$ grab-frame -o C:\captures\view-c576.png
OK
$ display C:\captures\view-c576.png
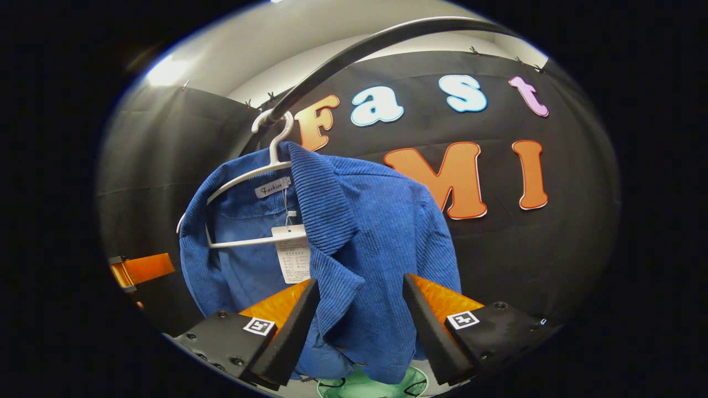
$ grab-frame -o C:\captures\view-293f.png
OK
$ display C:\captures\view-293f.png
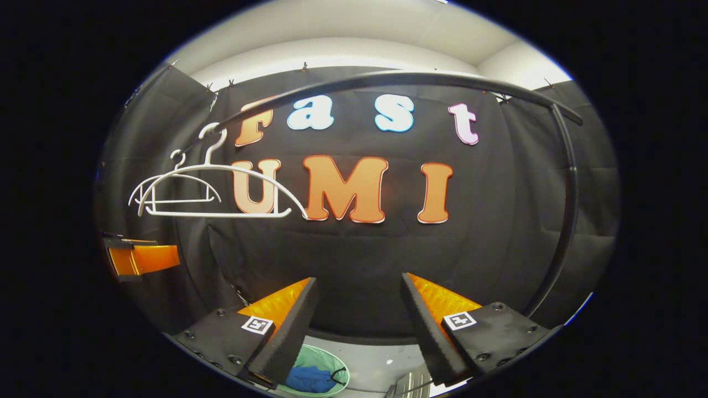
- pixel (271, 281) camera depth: 33.9 in.
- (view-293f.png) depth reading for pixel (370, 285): 32.7 in.
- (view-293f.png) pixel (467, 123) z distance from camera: 28.9 in.
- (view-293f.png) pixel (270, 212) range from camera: 31.3 in.
